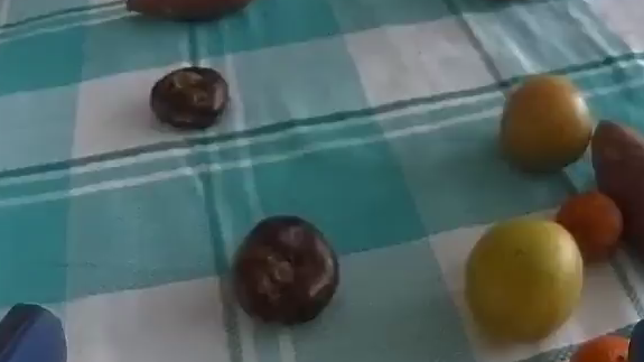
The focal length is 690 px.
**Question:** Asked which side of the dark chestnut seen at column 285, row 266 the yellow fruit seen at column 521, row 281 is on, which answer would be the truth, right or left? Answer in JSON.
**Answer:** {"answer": "right"}

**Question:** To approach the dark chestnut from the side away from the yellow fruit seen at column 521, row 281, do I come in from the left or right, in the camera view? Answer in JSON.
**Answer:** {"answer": "left"}

